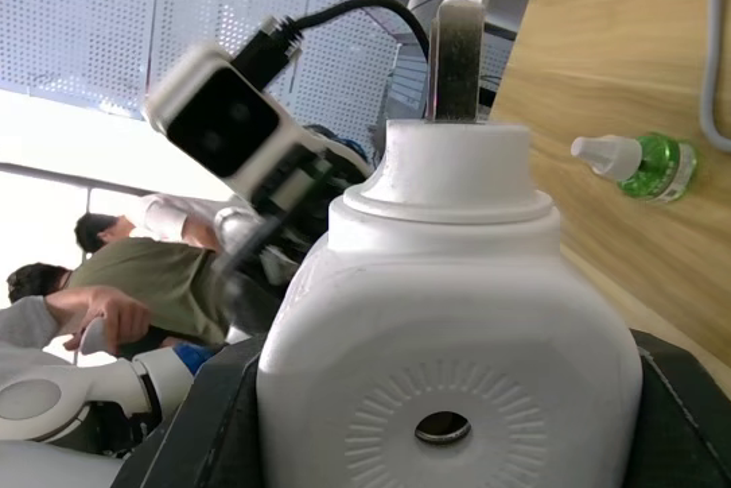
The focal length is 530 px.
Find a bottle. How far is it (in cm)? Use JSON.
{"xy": [652, 166], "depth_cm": 34.7}
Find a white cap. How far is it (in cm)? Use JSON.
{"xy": [613, 158], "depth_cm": 34.5}
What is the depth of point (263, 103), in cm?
23.5
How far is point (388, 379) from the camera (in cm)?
7.3
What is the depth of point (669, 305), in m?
0.36
